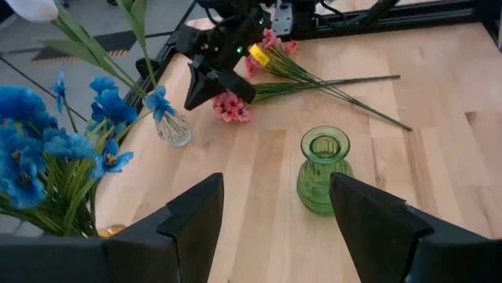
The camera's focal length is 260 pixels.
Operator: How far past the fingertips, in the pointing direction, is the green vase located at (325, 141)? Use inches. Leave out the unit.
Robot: 6.5
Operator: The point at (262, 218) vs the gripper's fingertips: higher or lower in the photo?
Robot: lower
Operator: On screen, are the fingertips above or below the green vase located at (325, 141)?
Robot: below
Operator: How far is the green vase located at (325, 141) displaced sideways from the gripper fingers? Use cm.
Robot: 6.7 to the right
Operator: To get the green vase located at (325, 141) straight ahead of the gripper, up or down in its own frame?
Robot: down
